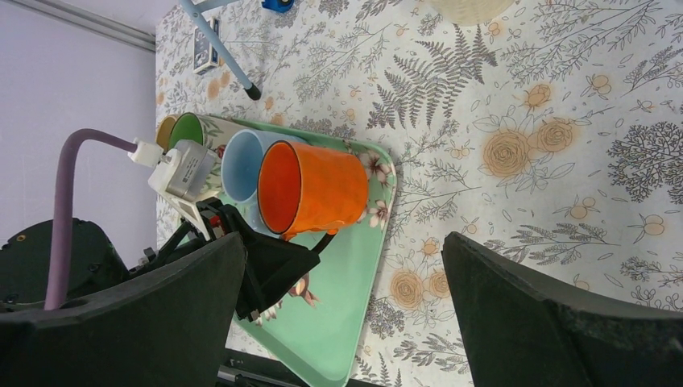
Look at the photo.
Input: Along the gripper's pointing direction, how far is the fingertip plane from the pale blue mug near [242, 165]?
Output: 24.4 cm
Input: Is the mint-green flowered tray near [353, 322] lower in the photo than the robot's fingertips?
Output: yes
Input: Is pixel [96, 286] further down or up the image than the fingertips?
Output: down
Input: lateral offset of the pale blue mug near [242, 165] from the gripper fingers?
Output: 13.5 cm left
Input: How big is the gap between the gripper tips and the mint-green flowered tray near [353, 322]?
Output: 29.6 cm
